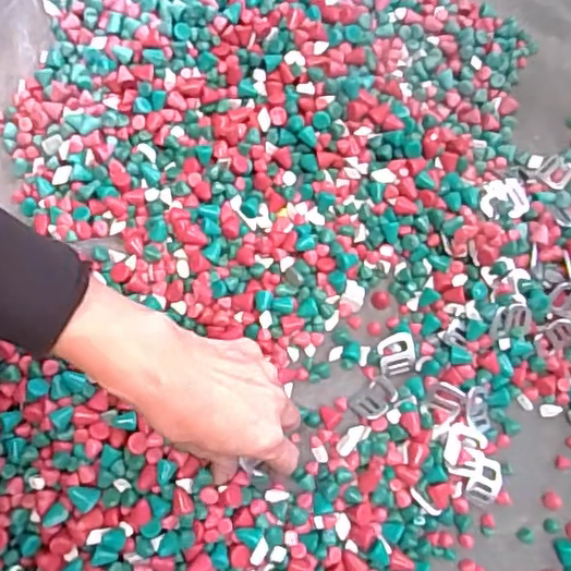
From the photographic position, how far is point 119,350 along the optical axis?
32.8 centimetres

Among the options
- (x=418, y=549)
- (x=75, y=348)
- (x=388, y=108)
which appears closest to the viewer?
(x=75, y=348)

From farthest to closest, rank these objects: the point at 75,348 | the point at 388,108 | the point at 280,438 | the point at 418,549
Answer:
the point at 388,108, the point at 418,549, the point at 280,438, the point at 75,348

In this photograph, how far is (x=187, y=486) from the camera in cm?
42.1

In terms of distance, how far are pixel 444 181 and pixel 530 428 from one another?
0.194m

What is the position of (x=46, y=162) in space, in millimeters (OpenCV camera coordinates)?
(-184, -94, 484)

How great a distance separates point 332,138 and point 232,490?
0.270m

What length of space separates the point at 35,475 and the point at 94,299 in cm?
16.0

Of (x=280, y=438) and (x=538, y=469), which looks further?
(x=538, y=469)

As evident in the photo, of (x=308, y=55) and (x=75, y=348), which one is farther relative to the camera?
(x=308, y=55)

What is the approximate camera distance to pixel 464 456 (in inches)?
17.52

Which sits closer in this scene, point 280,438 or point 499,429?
point 280,438

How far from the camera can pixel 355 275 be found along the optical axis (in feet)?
1.588

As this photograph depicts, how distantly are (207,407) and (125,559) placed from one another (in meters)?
0.136

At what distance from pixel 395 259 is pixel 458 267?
0.157 feet

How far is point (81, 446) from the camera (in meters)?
0.422

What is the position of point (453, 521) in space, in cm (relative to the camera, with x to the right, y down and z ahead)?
(11.4, 16.0, 44.2)

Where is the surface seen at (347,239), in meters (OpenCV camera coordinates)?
(0.046, -0.035, 0.486)

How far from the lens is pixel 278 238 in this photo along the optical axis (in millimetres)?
486

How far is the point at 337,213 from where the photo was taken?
0.498 m

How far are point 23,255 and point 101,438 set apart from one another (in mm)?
161

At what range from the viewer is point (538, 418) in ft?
1.546

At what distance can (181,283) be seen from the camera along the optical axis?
0.462m
